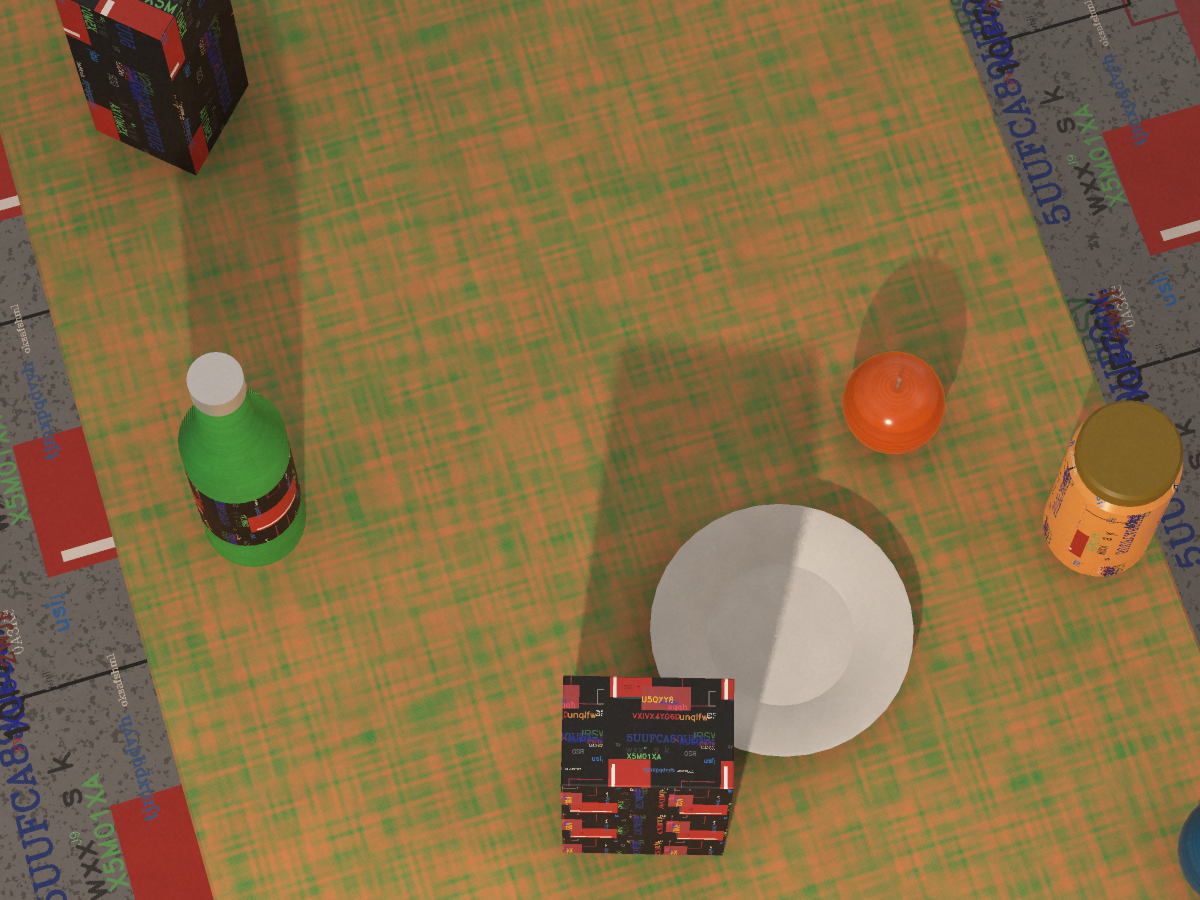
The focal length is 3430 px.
Q1. Looking at this photo, what's the depth of the box located at column 646, row 764?
A1. Approximately 1.81 meters

Q2. Tell me how far into the scene the bottle located at column 239, row 465 sits, measured from the camera.
A2. Approximately 1.87 meters

Q3. What's the depth of the plate located at column 786, row 625 in this frame?
A3. Approximately 2.00 meters

Q4. What distance is there between the box located at column 646, row 764 and point column 730, row 544?
A4. Approximately 0.23 meters

Q5. In this picture, how far from the camera is the jar located at column 1113, row 488?
A5. Approximately 1.89 meters

Q6. What is the distance between the bottle located at column 239, row 465 and the plate located at column 786, row 625, measured point to point?
A6. Approximately 0.34 meters

